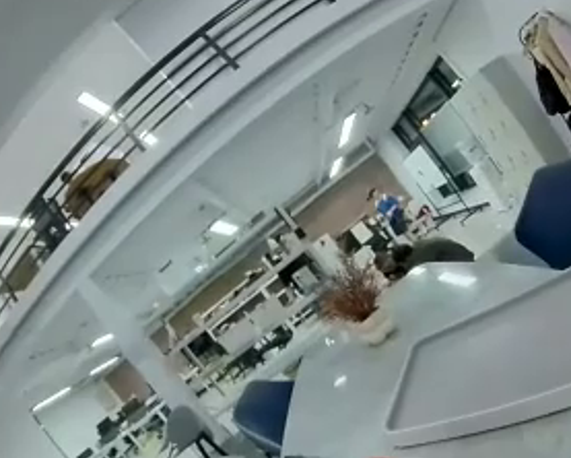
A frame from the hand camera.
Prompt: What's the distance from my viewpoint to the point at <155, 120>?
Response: 332.1 cm

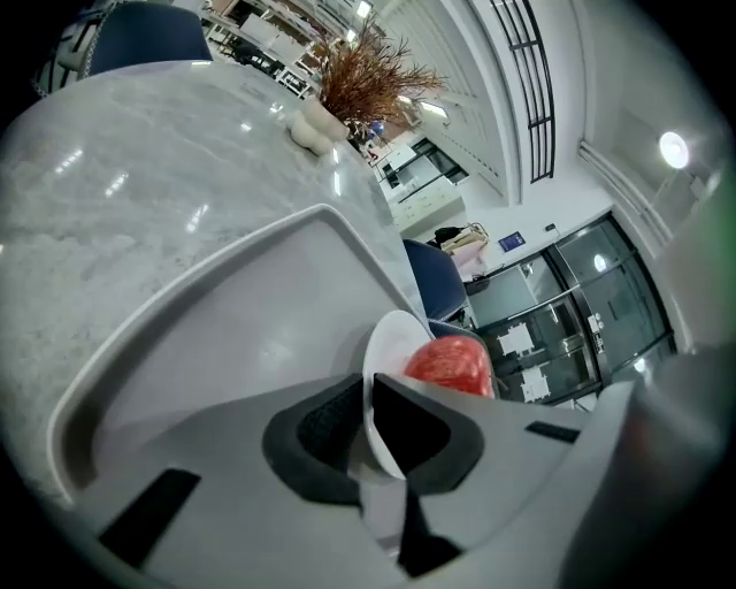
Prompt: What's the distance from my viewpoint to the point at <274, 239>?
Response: 11.6 cm

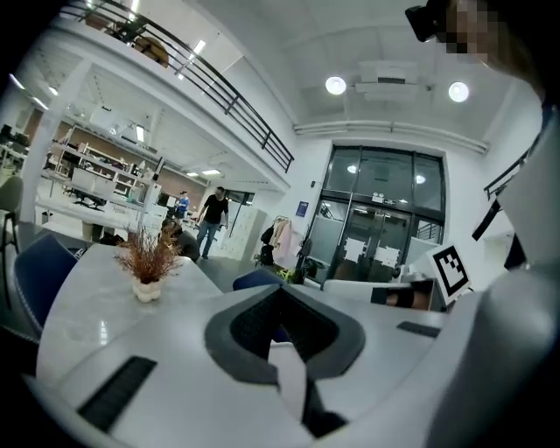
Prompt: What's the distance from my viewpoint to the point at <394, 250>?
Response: 252.7 cm

